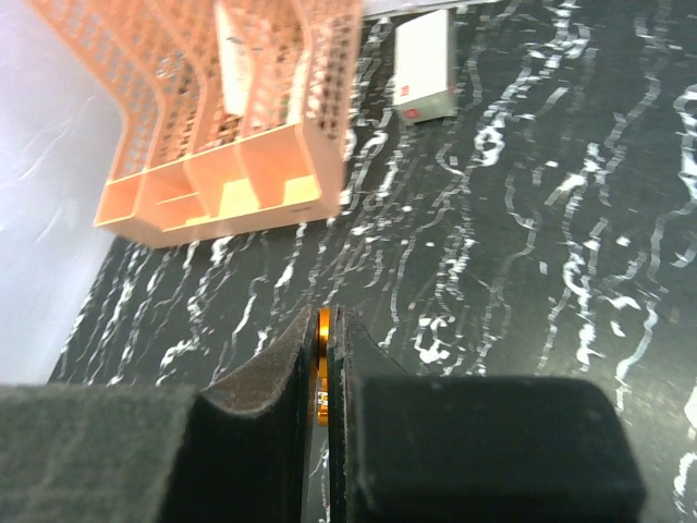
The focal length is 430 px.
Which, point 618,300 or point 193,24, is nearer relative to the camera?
point 618,300

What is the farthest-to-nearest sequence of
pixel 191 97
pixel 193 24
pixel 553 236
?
pixel 191 97, pixel 193 24, pixel 553 236

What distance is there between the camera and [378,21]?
1.798 feet

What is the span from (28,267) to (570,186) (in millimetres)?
717

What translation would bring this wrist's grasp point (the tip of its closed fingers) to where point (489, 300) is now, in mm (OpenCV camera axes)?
(125, 12, 208)

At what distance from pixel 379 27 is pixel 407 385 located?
59.7 centimetres

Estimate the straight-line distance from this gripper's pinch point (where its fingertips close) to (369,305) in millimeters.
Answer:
267

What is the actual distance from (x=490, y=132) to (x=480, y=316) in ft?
0.59

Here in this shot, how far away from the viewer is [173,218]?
558mm

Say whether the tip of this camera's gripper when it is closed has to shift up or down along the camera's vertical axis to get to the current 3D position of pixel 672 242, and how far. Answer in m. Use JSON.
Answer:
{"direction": "up", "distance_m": 0.033}

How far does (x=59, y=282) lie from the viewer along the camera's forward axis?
2.177 ft

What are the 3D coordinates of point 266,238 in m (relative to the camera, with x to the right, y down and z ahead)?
(-0.100, -0.033, 0.516)

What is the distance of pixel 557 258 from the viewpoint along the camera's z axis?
342 mm

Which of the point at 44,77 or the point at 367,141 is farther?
the point at 44,77

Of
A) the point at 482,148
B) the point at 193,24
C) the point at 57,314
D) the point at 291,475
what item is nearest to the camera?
the point at 291,475

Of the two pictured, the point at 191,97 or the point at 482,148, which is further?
the point at 191,97

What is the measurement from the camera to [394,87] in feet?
1.46

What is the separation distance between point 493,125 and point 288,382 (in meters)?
0.40

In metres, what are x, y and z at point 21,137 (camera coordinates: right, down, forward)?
(-0.459, -0.179, 0.593)

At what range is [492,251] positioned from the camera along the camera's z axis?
1.216 ft

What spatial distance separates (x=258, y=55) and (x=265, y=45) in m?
0.02

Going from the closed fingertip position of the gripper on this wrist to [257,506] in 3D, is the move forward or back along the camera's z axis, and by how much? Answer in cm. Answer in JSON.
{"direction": "back", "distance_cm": 9.0}

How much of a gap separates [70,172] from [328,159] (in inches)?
17.58

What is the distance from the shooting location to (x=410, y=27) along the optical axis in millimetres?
464

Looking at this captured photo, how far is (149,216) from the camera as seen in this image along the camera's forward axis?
53.3 cm

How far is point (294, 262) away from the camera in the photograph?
1.577ft

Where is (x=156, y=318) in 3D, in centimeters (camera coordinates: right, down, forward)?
(-25.8, 7.1, 57.0)
